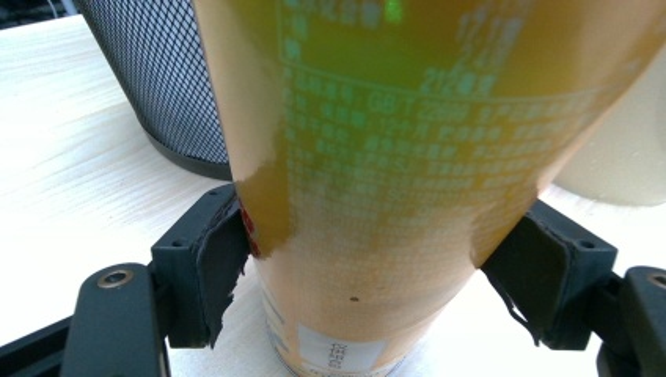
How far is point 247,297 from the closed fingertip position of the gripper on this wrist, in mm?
100

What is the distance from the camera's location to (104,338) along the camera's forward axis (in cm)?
5.0

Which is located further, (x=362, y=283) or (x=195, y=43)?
(x=195, y=43)

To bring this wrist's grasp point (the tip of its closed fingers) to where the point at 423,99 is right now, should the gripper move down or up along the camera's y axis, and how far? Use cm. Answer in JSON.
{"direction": "up", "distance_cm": 1.7}

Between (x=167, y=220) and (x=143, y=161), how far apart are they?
60mm

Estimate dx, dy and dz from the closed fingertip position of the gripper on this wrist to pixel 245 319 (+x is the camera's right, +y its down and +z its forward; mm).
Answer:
(-54, 59, 59)

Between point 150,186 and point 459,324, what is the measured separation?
0.21 metres

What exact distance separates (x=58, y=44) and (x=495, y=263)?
1.435 feet

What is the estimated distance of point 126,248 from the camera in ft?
0.64

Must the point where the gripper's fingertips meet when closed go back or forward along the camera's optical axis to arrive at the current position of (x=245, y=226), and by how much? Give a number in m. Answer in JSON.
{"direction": "back", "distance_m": 0.030}

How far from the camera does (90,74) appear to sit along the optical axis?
1.011ft

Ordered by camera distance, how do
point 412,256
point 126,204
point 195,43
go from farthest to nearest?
1. point 126,204
2. point 195,43
3. point 412,256

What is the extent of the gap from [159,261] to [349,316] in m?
0.04

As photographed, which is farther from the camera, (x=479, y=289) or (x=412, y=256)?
(x=479, y=289)

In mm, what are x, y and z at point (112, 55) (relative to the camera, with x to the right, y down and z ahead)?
(-123, -74, 188)

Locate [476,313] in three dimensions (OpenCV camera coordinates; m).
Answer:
(0.076, 0.066, 0.180)

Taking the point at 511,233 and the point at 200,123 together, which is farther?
the point at 200,123

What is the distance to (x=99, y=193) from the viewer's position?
0.22 meters

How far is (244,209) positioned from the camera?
7.5 cm

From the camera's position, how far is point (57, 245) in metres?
0.19

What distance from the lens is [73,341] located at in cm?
4.9

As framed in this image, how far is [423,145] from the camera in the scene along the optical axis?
43 mm

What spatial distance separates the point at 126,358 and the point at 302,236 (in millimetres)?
31

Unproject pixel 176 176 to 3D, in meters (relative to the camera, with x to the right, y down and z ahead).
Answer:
(-0.107, -0.008, 0.232)

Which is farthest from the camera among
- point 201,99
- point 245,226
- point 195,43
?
point 201,99

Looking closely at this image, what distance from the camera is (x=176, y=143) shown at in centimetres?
22.0

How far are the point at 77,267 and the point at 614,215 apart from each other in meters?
0.34
